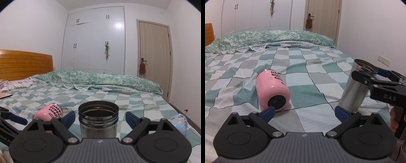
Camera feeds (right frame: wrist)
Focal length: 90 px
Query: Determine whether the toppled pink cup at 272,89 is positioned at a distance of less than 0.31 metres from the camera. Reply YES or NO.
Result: YES.
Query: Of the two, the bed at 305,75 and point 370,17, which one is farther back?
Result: Point 370,17.
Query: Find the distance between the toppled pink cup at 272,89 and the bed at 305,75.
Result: 0.232 metres.
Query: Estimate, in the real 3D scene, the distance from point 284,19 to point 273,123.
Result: 2.107 metres.
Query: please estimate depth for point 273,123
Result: 0.188 metres.
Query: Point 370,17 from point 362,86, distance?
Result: 1.856 metres.
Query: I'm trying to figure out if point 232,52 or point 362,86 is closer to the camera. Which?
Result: Point 362,86.
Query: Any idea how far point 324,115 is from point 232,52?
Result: 0.913 metres.
